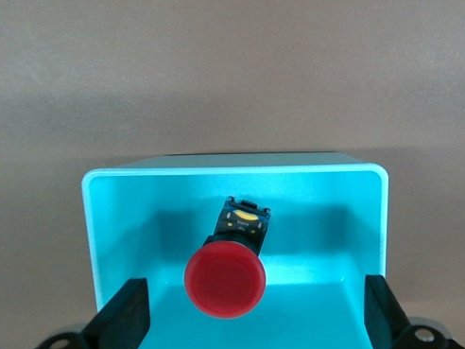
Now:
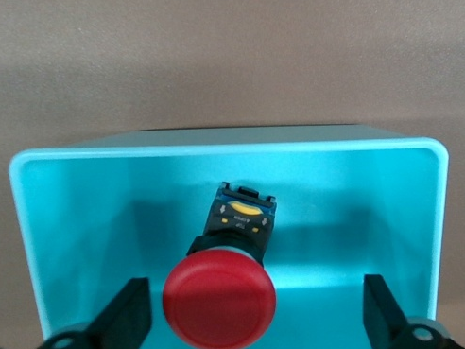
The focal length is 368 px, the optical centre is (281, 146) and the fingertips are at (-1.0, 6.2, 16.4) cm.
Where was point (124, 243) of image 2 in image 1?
[150, 243]
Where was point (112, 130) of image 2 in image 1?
[144, 154]
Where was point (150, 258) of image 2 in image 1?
[169, 255]
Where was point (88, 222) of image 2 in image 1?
[127, 225]
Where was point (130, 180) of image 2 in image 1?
[157, 193]
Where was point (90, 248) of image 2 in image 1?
[127, 245]
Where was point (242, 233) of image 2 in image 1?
[243, 233]
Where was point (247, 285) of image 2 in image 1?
[244, 268]
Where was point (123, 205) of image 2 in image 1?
[151, 213]
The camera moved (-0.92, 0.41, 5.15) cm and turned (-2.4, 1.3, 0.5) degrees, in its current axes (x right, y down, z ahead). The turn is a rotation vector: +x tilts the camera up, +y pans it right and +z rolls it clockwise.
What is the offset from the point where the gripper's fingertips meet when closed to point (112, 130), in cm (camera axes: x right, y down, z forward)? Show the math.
Match in image 1: (144, 154)
Lens distortion: small
Without the rotation = (144, 154) rotated by (2.4, -1.3, -0.5) degrees = (134, 140)
Shift in x = 134 - 112 = 22 px
Pixels from centre = 134 - 281 = -147 px
Depth = (focal length × move right - pixels from centre × move ahead) / shift = (368 × (-0.92) - (-147) × 5.15) / 22 = (-338.56 - (-757.05)) / 22 = 418.49 / 22 = 19.0 cm
Right of the camera = (x - centre x) × depth / focal length = (112 - 281) × 19.0 / 368 = -8.7 cm
Down from the camera = (y - centre y) × depth / focal length = (130 - 146) × 19.0 / 368 = -0.8 cm
Offset = (right, down, depth) - fingertips = (-8.7, -0.8, 19.0) - (-1.0, 6.2, 16.4) = (-7.7, -7.0, 2.6) cm
Would the fingertips close on that exact spot? no
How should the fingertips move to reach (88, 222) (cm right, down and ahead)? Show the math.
Match in image 1: (127, 225)
Lens distortion: small
Without the rotation = (127, 225) rotated by (2.4, -1.3, -0.5) degrees = (119, 211)
Shift in x = 119 - 88 = 31 px
Pixels from centre = 119 - 281 = -162 px
Depth = (focal length × move right - pixels from centre × move ahead) / shift = (368 × (-0.92) - (-162) × 5.15) / 31 = (-338.56 - (-834.3)) / 31 = 495.74 / 31 = 16.0 cm
Right of the camera = (x - centre x) × depth / focal length = (88 - 281) × 16.0 / 368 = -8.4 cm
Down from the camera = (y - centre y) × depth / focal length = (222 - 146) × 16.0 / 368 = 3.3 cm
Offset = (right, down, depth) - fingertips = (-8.4, 3.3, 16.0) - (-1.0, 6.2, 16.4) = (-7.4, -2.9, -0.4) cm
Would the fingertips close on that exact spot? no
